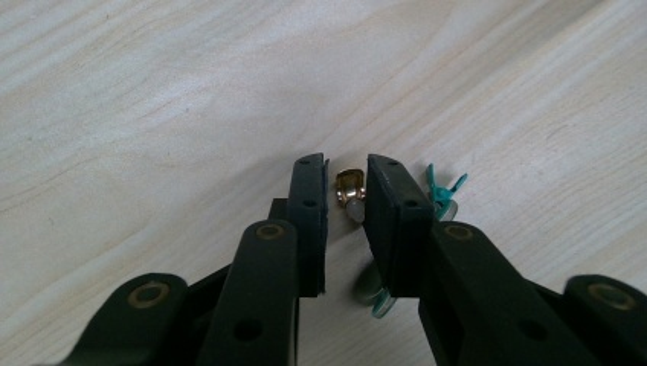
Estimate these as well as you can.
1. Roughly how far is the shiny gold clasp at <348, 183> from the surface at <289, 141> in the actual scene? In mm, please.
25 millimetres.
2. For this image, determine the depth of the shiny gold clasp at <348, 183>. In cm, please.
10.7 centimetres.
